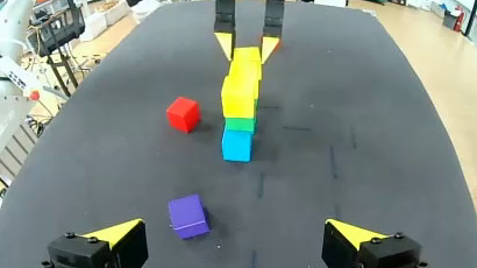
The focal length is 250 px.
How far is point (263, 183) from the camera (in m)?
0.262
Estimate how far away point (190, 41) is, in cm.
49.8
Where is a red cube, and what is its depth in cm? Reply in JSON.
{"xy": [183, 113], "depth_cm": 29.8}
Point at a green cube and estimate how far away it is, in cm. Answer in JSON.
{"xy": [244, 125], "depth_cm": 25.9}
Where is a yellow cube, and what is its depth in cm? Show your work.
Pixel: (237, 96)
Edge pixels: (238, 78), (238, 117)
Size in the image = 117 − 78 = 39 px
Physical size ≈ 3.8 cm
Depth = focal length × physical size ÷ size in the image = 250 × 3.8 ÷ 39 = 24.4 cm
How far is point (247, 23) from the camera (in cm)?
54.3
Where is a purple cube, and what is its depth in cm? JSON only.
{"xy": [185, 210], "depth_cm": 21.2}
